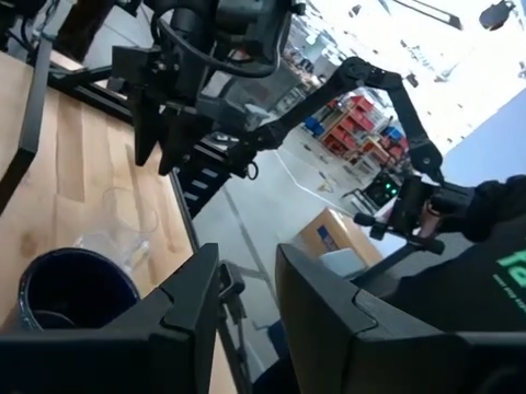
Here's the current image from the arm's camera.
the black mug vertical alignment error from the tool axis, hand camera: 14.0 centimetres down
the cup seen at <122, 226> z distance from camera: 51.5 centimetres
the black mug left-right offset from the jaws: 14.6 centimetres left
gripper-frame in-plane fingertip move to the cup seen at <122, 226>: 15.4 centimetres left, then 15.6 centimetres down
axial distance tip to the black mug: 18.9 centimetres
